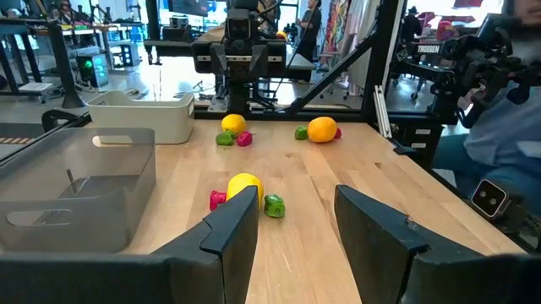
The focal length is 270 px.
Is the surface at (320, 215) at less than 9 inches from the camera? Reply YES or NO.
NO
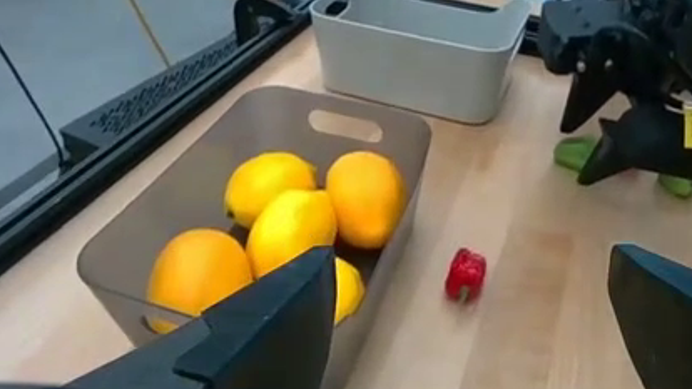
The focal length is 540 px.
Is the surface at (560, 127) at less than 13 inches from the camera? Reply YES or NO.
NO
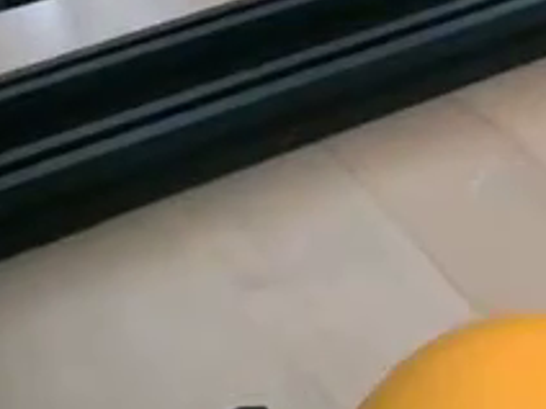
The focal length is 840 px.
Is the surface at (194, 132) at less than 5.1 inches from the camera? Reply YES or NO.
NO
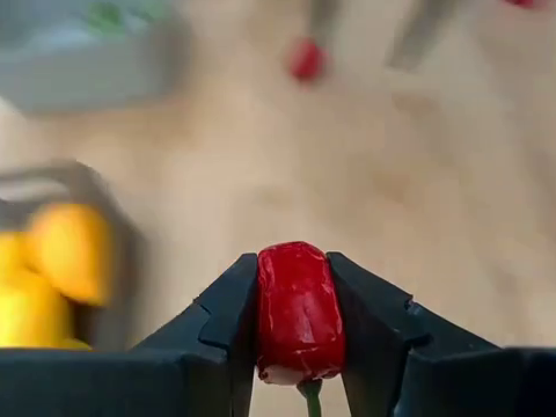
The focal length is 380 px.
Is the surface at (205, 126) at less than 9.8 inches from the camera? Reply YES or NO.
NO
